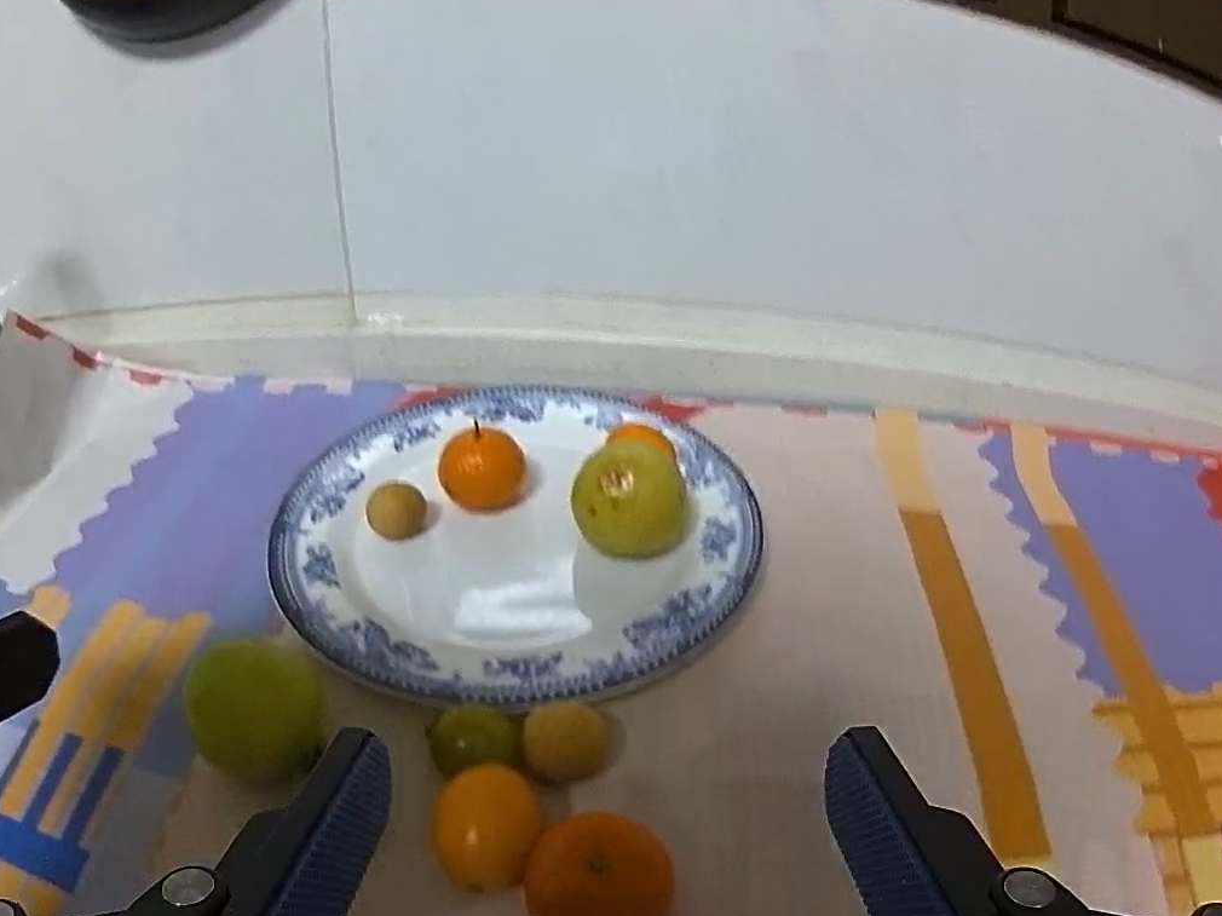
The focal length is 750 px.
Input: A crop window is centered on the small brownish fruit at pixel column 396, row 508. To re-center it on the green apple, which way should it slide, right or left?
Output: right
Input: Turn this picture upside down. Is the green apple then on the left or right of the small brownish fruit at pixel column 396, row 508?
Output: left
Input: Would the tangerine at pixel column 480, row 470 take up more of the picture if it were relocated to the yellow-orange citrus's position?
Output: yes
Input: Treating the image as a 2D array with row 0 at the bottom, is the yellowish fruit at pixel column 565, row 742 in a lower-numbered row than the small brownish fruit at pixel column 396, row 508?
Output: yes
